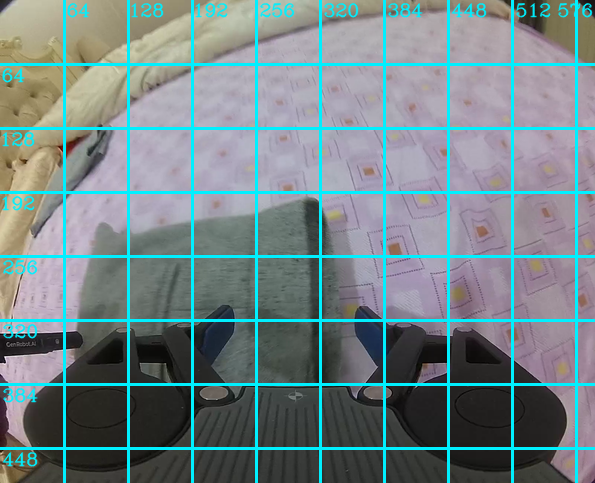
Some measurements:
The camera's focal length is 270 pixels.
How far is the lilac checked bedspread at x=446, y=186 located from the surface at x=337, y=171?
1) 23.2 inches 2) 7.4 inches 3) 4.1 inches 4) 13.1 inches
3)
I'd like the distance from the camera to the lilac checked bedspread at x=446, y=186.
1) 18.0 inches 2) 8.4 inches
2)
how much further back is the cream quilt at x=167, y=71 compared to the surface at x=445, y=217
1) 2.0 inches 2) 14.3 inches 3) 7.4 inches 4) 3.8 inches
2)
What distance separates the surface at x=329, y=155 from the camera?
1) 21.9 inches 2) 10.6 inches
2)
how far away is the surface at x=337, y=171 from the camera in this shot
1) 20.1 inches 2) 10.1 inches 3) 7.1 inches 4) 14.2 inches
2)
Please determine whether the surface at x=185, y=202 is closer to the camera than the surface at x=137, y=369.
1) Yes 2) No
2)
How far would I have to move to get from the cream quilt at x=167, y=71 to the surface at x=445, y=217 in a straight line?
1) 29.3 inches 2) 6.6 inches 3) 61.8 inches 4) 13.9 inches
1)
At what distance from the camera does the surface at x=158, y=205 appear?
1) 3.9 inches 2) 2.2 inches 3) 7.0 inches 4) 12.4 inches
4)
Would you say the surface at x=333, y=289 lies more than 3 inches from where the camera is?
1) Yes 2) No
1)
